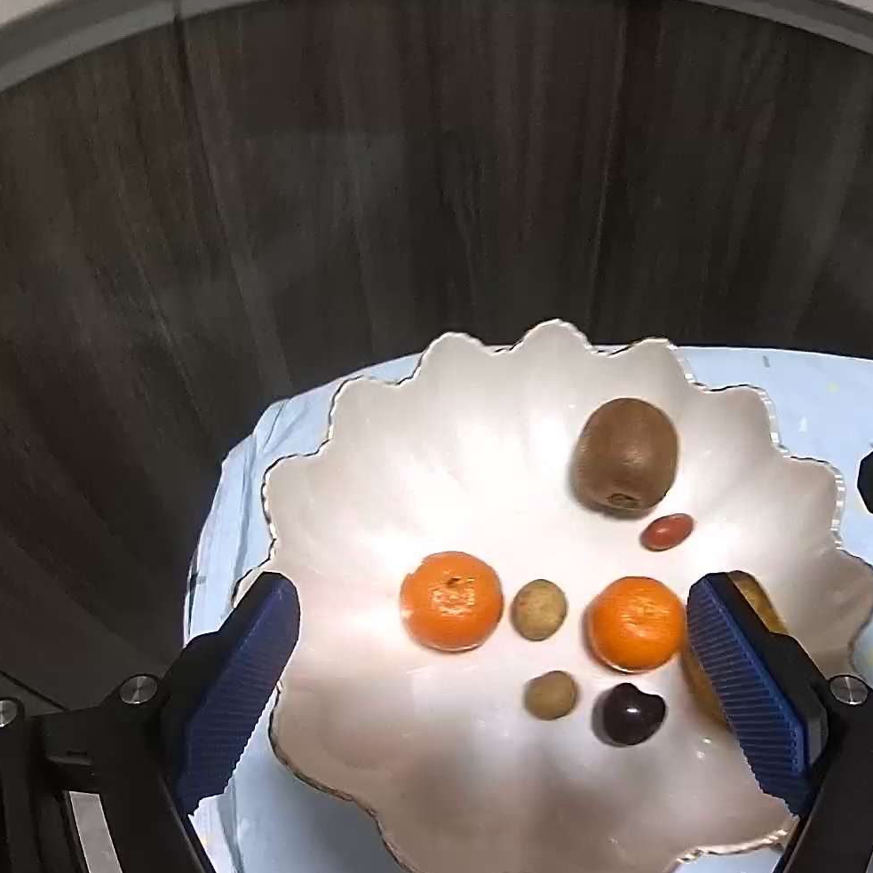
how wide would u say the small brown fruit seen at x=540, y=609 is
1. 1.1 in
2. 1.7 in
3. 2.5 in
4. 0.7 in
1. 1.1 in
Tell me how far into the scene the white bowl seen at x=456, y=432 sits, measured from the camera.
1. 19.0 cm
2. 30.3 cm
2. 30.3 cm
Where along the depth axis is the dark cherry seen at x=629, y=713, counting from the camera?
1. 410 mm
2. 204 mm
2. 204 mm
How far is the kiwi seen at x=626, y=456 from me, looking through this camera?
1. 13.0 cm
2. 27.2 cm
2. 27.2 cm
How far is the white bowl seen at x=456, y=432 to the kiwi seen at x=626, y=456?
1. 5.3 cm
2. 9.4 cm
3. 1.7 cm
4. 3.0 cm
2. 9.4 cm
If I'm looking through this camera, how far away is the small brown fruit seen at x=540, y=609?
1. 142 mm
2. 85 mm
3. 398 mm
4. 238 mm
4. 238 mm
